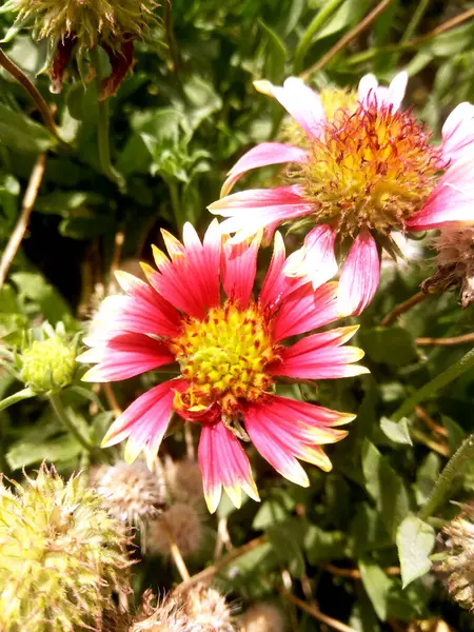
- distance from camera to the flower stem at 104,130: 21 centimetres
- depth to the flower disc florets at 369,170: 18 centimetres
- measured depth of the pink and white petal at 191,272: 19 centimetres
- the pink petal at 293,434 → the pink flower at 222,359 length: 2 centimetres
